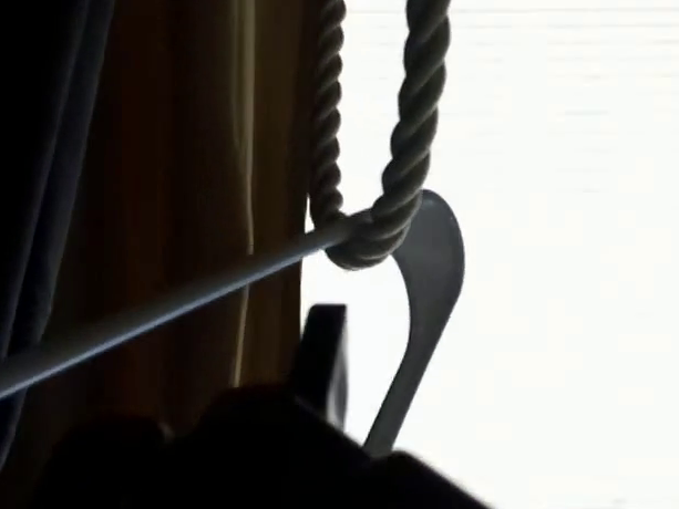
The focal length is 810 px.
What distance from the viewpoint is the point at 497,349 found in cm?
87.8

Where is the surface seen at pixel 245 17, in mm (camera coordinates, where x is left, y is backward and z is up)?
(87, -769, 223)

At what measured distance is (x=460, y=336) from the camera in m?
0.88

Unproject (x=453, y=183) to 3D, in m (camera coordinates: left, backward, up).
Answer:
(-0.129, -0.904, 0.080)

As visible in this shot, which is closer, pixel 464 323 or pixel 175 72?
pixel 175 72

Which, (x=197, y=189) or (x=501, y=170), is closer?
(x=197, y=189)

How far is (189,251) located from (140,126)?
0.12 m

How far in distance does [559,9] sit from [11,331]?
2.403 ft

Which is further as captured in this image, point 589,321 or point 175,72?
point 589,321

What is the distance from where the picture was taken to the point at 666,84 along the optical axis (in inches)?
35.32

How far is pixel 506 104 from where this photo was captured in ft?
2.98

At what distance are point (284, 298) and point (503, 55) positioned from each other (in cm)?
37.6

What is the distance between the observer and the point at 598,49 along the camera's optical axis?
0.91 metres

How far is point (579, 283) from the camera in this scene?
880mm

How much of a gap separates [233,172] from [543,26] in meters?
0.41

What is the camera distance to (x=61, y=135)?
1.367 ft

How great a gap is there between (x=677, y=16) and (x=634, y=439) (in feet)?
1.59

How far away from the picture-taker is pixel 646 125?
35.19 inches

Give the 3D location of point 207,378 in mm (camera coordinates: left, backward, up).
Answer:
(118, -754, -113)

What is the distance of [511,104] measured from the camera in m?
0.91

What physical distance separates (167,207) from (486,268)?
1.142ft
